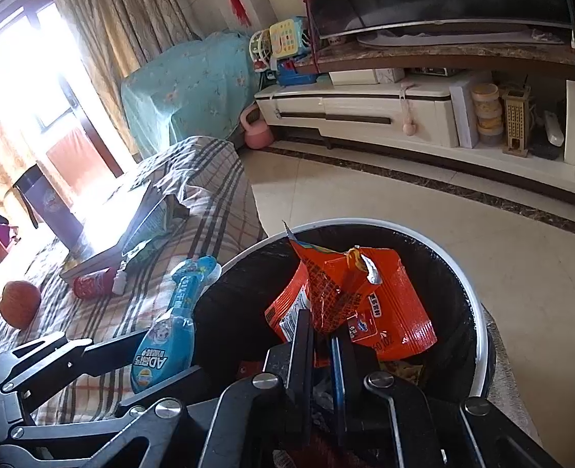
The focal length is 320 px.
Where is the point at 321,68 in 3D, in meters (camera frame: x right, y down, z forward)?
(0.125, -0.671, 1.155)

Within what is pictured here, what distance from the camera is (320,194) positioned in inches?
48.61

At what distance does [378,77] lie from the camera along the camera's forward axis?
1015 millimetres

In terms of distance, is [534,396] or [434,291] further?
[534,396]

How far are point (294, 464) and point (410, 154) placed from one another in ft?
3.729

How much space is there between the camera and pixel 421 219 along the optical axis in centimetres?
90.4

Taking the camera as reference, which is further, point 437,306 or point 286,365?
point 437,306

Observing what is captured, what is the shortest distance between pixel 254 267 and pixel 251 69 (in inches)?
66.51

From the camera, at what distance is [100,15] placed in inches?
65.75

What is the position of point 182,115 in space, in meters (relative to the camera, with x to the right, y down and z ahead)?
(-0.585, -0.647, 1.581)

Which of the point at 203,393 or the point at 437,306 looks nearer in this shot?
the point at 203,393

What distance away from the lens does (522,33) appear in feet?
1.946

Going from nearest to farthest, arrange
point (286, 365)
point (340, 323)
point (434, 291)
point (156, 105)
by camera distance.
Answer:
point (286, 365) → point (340, 323) → point (434, 291) → point (156, 105)

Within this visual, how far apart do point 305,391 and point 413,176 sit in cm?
111.3

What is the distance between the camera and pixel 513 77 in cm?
75.1

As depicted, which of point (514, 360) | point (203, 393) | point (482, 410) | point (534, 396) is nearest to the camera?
point (482, 410)

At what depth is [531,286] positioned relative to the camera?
572 millimetres

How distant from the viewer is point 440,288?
177 millimetres

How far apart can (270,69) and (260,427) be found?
184.2cm

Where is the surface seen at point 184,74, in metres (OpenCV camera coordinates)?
(-0.643, -0.964, 1.674)

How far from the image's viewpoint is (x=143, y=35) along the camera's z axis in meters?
1.983

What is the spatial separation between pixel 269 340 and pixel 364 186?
0.979 metres

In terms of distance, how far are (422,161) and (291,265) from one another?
3.345 feet
